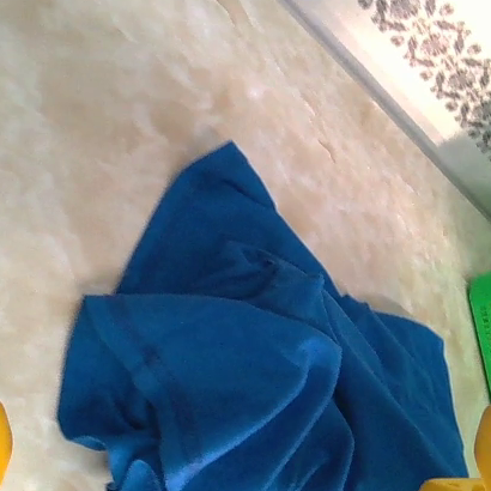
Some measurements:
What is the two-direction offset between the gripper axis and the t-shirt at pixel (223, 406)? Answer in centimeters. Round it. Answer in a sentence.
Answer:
The alignment correction needed for the t-shirt at pixel (223, 406) in gripper coordinates is 1cm left and 10cm down.
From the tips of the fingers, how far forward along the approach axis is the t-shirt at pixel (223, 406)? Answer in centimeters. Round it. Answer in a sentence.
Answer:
For the fingertips to be even with the t-shirt at pixel (223, 406), the arm must advance 11cm.
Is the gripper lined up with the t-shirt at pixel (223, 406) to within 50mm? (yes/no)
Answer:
no
